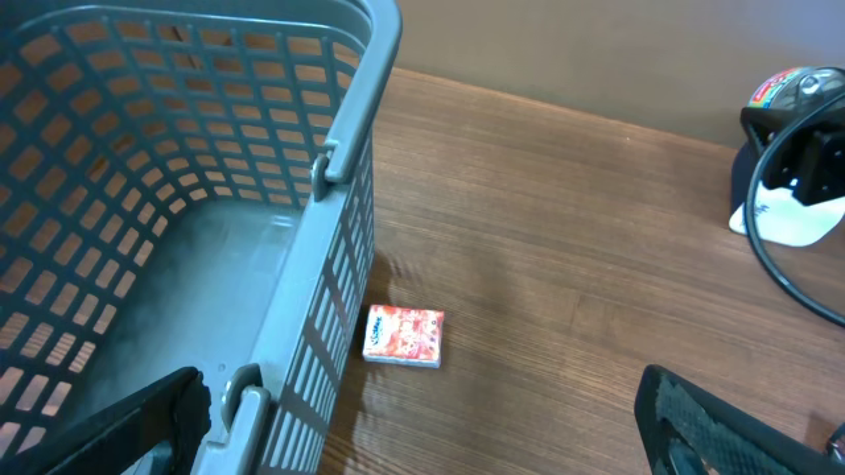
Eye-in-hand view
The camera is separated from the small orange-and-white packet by 408 millimetres.
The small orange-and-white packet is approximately 72 millimetres in width.
